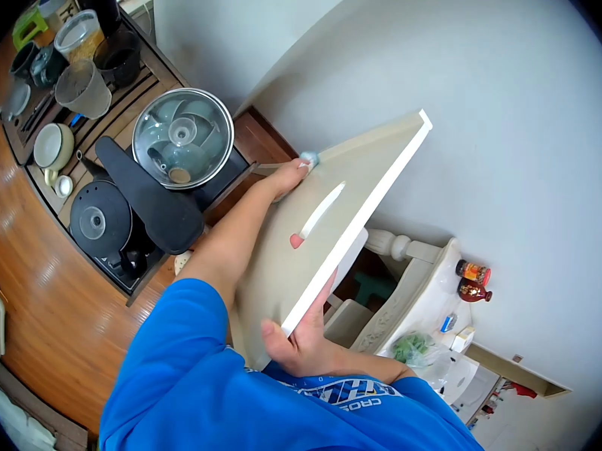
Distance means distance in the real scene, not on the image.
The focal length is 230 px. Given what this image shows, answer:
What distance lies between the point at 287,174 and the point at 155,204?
0.863 ft

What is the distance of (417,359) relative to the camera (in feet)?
1.774

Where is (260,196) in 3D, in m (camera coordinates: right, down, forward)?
(-0.064, -0.046, 0.360)

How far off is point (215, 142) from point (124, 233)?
19.5 cm

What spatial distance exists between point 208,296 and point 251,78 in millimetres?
544

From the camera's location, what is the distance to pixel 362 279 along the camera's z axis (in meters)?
1.538

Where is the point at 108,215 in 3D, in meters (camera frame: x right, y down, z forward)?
(-0.251, -0.016, 0.224)

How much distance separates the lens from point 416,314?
25.44 inches

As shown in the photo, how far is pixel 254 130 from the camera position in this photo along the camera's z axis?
1.058 m

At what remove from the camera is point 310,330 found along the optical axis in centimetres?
19.8

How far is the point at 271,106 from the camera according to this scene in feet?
2.912

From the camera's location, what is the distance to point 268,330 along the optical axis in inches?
7.13

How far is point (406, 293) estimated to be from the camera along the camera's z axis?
698 millimetres

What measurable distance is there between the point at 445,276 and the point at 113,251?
0.897 metres

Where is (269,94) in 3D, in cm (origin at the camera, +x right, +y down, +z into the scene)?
(-12.4, -52.3, 81.3)

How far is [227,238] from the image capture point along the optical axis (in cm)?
27.4
